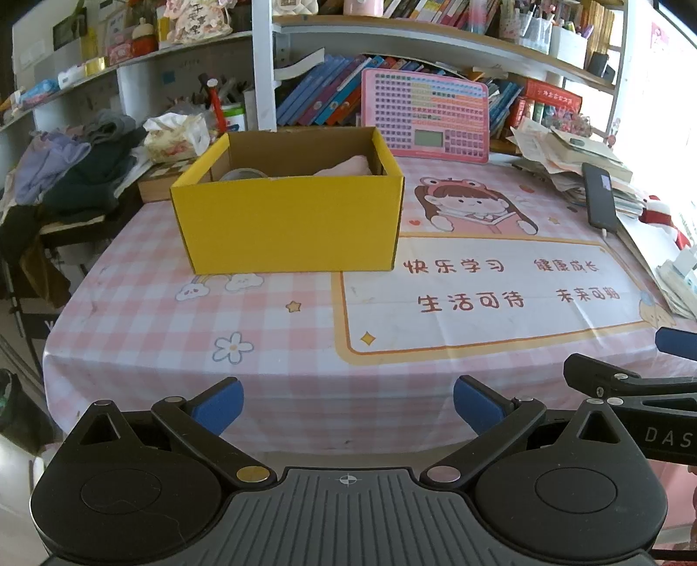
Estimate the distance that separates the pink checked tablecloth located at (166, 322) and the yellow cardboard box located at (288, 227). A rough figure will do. Estimated: 17 cm.
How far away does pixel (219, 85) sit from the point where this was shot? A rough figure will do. About 71 cm from the camera.
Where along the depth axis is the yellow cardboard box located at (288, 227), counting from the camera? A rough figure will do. I'd say 33 cm.
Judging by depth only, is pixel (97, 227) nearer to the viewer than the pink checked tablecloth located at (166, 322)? Nope.
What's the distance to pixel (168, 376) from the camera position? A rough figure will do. 27 cm, roughly.
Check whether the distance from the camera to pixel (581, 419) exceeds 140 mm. Nope.
